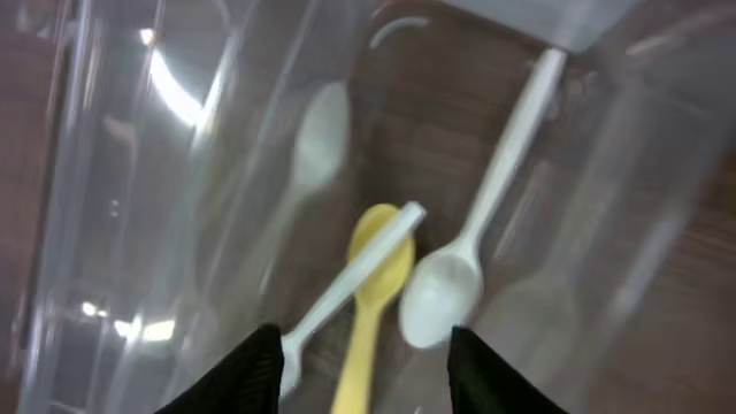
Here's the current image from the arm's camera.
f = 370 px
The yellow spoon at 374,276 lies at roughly 8 in from the camera.
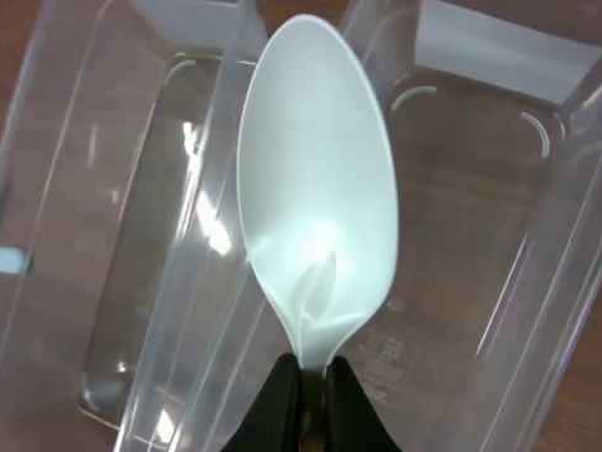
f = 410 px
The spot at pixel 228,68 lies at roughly 8 in from the camera.
